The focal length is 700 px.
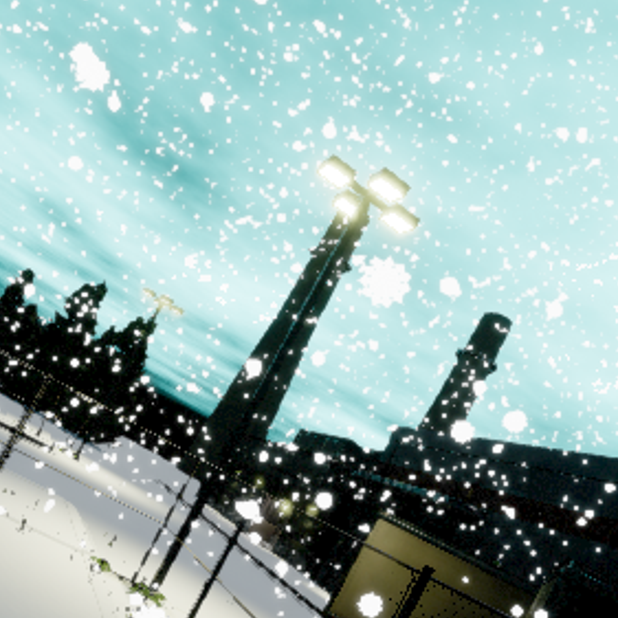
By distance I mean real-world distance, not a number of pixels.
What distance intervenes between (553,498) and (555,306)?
25.4 meters

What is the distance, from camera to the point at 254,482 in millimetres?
58525

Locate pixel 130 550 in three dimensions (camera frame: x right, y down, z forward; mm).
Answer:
(-4996, 6819, 18414)

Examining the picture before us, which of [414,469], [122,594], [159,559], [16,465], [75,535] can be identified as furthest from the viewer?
[414,469]

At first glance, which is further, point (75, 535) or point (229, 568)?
point (229, 568)

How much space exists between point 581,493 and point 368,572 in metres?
16.5

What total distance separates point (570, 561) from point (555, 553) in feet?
73.8

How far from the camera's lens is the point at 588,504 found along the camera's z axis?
92.9 feet

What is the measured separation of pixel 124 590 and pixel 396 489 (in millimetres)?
26548

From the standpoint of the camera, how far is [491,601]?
47.6 feet

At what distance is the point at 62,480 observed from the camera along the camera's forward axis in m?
25.6

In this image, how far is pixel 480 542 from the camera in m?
31.9

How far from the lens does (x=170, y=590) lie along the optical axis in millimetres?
15939

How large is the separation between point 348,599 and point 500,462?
67.4ft

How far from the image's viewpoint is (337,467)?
47.3 m

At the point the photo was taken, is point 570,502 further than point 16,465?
Yes

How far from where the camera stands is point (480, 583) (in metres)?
14.8

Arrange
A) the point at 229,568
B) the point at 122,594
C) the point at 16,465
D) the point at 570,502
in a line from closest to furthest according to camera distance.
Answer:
the point at 122,594 → the point at 16,465 → the point at 229,568 → the point at 570,502

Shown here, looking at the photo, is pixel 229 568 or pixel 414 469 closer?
pixel 229 568

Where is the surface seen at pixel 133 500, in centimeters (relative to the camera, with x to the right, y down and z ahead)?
(-860, 942, 3251)

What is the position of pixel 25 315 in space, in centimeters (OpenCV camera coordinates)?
(-3149, 120, 7659)

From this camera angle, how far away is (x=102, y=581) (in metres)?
11.8

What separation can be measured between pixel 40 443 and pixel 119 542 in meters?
16.7
